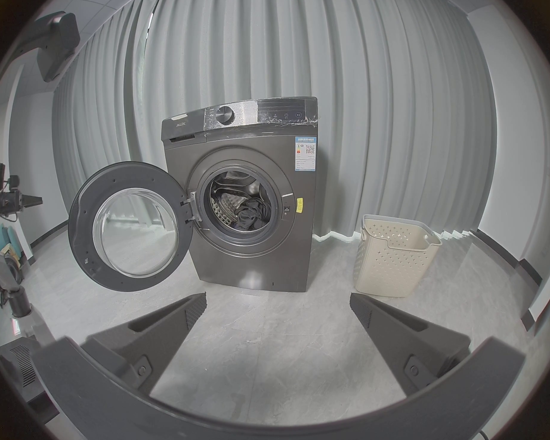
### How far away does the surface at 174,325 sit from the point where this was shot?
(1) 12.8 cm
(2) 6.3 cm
2

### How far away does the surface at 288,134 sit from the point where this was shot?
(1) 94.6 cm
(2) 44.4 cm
2

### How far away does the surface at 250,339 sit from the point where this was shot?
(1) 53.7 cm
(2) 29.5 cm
1

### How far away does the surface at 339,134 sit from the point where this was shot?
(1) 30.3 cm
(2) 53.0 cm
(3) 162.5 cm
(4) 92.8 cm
4

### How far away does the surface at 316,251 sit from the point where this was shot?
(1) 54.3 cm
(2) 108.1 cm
2

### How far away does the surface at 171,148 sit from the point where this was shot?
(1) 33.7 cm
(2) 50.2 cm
2

